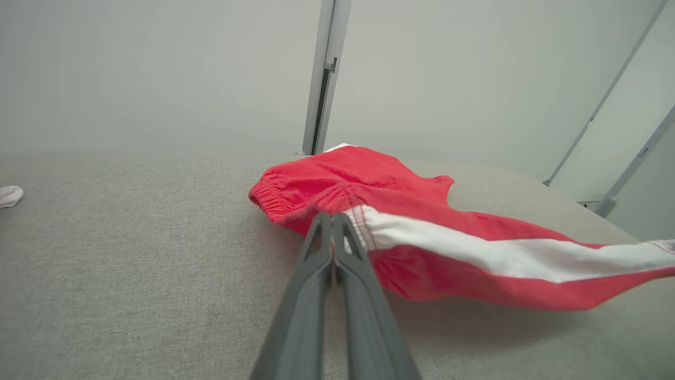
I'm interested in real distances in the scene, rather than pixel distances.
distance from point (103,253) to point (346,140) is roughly 664 mm
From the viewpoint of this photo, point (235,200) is 293 mm away.
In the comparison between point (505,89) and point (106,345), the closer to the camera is point (106,345).
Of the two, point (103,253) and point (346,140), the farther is point (346,140).
